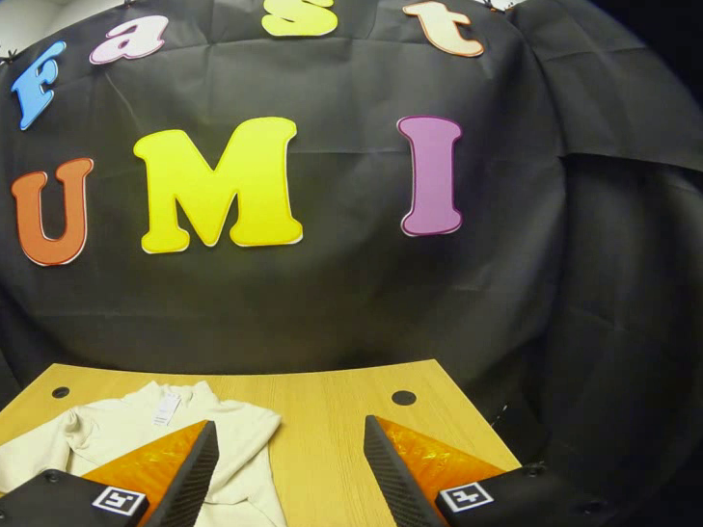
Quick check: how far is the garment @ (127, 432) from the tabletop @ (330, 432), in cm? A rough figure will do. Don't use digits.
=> Forty-two centimetres
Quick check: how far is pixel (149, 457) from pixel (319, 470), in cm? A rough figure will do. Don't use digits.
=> Forty-four centimetres
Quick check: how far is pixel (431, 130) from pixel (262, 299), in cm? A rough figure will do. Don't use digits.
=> Sixty centimetres
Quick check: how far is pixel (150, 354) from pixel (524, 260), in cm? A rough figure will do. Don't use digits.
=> One hundred six centimetres
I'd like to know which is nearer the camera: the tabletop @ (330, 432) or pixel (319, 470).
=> Pixel (319, 470)
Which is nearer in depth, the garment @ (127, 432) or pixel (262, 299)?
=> The garment @ (127, 432)
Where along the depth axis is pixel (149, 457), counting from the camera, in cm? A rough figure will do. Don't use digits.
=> Eight centimetres
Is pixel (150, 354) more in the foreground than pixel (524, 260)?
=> Yes
